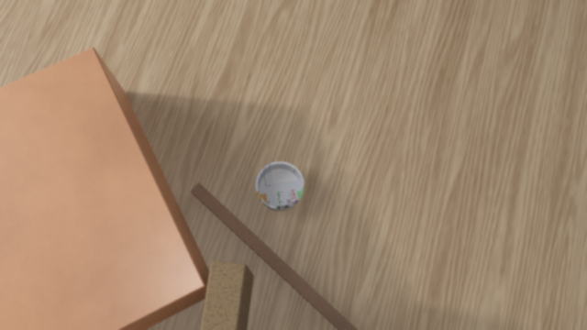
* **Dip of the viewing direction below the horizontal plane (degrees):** 75
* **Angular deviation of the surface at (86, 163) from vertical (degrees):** 90
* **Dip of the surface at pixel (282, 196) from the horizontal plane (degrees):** 0
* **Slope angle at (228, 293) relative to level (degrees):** 0
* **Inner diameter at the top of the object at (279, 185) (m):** 0.032
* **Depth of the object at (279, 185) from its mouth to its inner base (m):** 0.012
